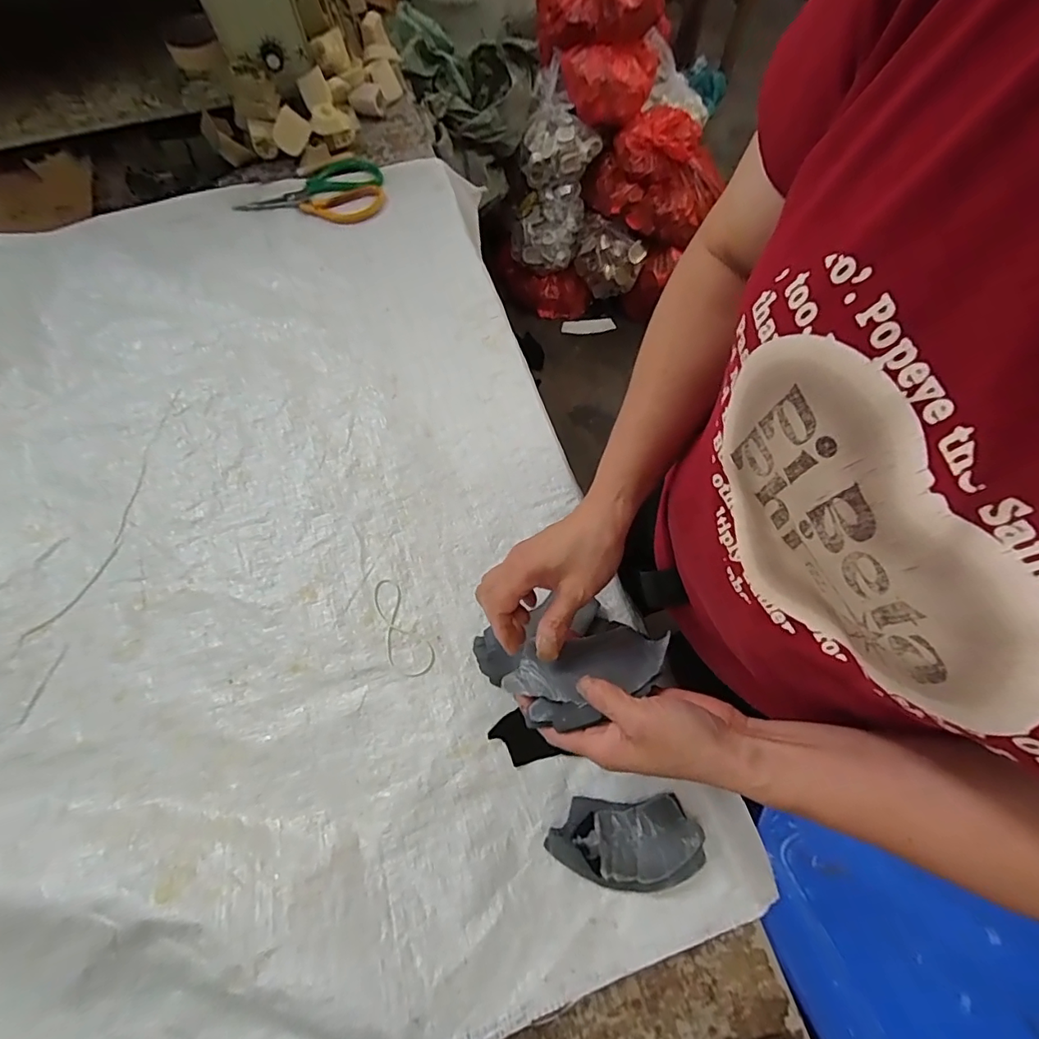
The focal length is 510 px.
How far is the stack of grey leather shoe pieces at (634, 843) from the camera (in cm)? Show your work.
Endpoints: (544, 844), (705, 838)
Actual size: about 13.1 cm
Apparent size = sqrt((705 - 544)^2 + (844 - 838)^2) = 161 px
Distance from the camera = focal length * actual size / apparent size = 510 * 13.1 / 161 = 41.5 cm
